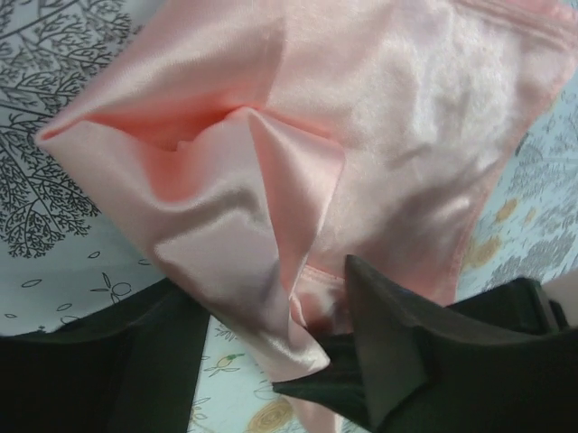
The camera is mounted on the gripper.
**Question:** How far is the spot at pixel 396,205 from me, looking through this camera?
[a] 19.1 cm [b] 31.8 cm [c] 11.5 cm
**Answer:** [a] 19.1 cm

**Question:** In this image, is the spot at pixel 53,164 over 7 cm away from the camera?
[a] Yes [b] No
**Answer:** [a] Yes

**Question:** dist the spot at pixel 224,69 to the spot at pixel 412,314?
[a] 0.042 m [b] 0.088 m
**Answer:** [b] 0.088 m

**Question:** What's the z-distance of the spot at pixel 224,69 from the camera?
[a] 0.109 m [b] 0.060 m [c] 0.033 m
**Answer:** [a] 0.109 m

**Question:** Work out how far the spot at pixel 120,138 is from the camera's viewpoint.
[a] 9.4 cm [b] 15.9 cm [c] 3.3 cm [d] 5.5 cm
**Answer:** [a] 9.4 cm

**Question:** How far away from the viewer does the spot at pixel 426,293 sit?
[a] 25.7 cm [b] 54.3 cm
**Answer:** [a] 25.7 cm

